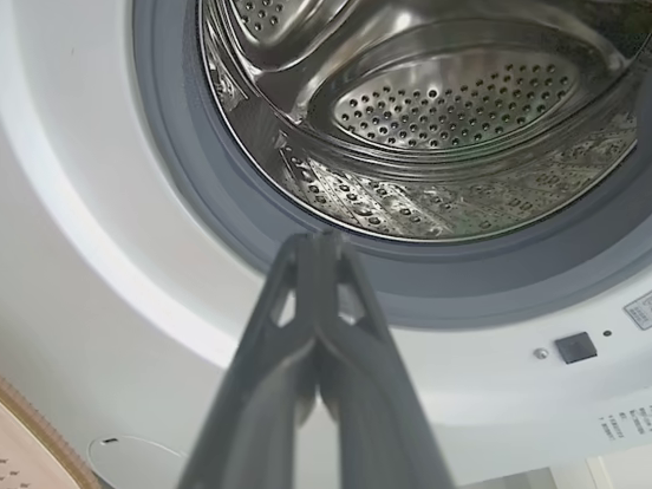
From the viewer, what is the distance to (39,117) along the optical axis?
359 mm

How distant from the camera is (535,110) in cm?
70.9

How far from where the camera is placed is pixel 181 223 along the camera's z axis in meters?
0.40

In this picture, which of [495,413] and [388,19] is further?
[388,19]

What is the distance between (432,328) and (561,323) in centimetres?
8.5

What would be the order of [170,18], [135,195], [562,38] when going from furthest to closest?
[562,38] > [135,195] > [170,18]

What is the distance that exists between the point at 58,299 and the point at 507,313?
0.32 meters

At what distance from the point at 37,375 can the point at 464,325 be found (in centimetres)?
34.9

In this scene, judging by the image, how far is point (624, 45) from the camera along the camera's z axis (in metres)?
0.64

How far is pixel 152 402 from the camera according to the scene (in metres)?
0.48

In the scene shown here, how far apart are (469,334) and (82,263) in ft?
0.90

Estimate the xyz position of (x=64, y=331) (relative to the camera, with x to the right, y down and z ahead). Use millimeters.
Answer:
(-199, 66, 449)

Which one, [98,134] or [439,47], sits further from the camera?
[439,47]

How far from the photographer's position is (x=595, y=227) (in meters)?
0.37

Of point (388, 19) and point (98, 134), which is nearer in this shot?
point (98, 134)

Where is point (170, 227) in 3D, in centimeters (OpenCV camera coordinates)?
(-10.6, -1.2, 40.0)

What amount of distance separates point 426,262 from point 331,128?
1.188 feet

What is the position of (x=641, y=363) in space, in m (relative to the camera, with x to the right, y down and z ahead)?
(0.211, 0.080, 0.393)

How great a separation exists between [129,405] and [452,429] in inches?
10.30

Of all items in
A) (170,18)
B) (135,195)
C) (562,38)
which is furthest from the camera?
(562,38)

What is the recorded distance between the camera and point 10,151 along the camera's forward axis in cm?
35.7

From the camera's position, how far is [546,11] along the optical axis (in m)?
0.63

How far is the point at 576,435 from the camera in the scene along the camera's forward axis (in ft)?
1.40
